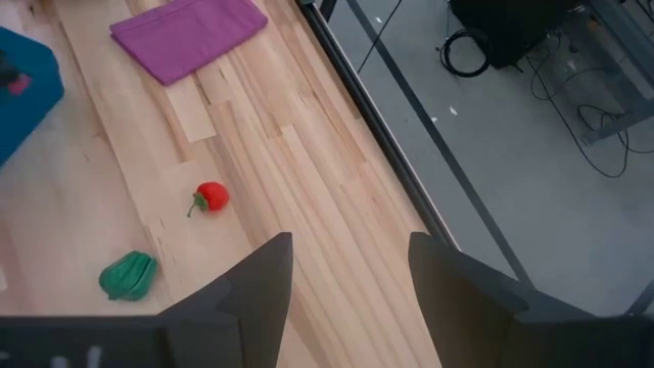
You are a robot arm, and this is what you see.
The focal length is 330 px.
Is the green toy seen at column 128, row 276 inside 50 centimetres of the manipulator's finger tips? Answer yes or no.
Yes.
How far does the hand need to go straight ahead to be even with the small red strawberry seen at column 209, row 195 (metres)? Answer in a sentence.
Only counting the approach direction, the small red strawberry seen at column 209, row 195 is forward of the fingertip plane by 0.299 metres.
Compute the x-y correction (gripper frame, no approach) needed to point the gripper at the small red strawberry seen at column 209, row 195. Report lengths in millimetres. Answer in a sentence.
To center the small red strawberry seen at column 209, row 195 on the tool axis, the gripper moves 159 millimetres to the left and 107 millimetres down.
